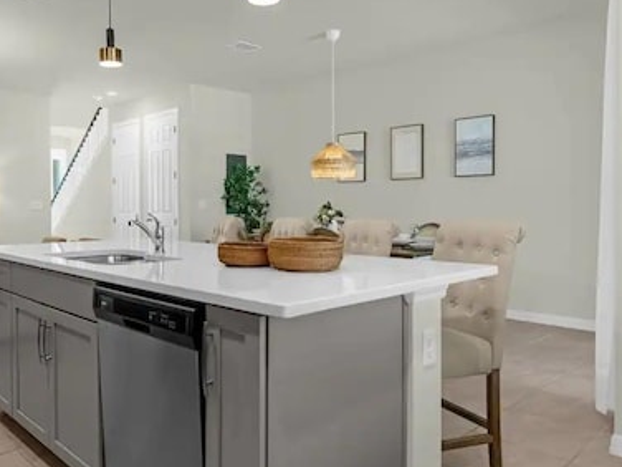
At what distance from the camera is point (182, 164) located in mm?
7768

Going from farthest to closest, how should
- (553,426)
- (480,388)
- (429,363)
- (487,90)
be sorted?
(487,90) > (480,388) > (553,426) > (429,363)

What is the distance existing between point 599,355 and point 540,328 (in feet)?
7.43

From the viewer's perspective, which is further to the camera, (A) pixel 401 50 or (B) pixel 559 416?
(A) pixel 401 50

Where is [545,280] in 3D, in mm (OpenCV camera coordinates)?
(2198, 445, 5659)

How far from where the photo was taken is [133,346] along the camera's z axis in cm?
182

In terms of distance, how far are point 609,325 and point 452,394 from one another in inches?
36.6

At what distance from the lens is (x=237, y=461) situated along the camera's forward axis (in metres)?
1.46

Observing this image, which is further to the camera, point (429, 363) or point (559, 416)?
point (559, 416)

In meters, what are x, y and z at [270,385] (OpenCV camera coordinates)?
(-0.10, 0.37, 1.40)

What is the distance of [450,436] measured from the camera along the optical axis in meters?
2.90

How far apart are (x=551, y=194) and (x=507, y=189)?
40cm

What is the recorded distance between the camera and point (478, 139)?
233 inches

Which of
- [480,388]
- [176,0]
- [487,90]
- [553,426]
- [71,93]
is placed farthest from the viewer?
[71,93]

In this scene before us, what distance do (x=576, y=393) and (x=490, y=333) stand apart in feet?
5.16

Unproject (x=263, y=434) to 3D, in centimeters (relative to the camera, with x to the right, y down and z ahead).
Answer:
(-12, 50, 140)

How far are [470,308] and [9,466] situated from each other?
7.00 ft

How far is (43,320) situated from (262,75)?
540 centimetres

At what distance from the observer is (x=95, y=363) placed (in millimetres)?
2020

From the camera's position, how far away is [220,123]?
7.91 m

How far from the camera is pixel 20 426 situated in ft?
9.03

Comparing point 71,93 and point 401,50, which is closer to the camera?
point 401,50

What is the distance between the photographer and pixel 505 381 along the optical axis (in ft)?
12.5
